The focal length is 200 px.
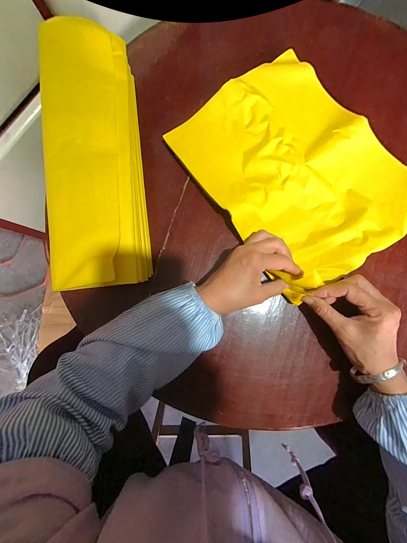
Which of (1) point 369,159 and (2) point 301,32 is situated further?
(2) point 301,32

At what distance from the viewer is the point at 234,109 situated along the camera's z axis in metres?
0.325

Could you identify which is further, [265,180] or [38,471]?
[265,180]

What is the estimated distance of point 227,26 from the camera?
0.360 m

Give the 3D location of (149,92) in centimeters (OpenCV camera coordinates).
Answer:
(-9.5, -31.5, 35.4)

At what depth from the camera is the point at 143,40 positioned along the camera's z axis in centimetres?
36.7

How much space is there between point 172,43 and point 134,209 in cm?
34.0

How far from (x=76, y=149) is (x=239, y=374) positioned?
0.387 metres

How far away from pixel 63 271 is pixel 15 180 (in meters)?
0.334

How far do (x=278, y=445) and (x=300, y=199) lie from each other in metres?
0.893

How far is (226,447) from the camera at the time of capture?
2.533 feet

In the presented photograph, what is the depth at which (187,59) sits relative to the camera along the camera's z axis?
36.0 centimetres

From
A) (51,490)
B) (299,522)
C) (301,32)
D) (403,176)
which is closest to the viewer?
(51,490)

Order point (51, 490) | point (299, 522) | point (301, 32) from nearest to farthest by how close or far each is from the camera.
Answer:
point (51, 490) → point (299, 522) → point (301, 32)

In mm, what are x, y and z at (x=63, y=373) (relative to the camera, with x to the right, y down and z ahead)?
(-150, 110, 217)

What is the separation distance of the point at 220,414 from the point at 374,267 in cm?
33.1

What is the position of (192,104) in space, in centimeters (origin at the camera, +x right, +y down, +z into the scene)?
(-1.9, -29.5, 35.6)

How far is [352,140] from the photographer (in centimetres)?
31.4

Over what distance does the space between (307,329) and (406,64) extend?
0.479 meters

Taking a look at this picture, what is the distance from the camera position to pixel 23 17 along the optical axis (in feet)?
0.936

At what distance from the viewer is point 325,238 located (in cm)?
31.2

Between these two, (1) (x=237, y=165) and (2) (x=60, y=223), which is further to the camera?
(1) (x=237, y=165)

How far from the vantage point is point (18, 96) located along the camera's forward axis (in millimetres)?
336
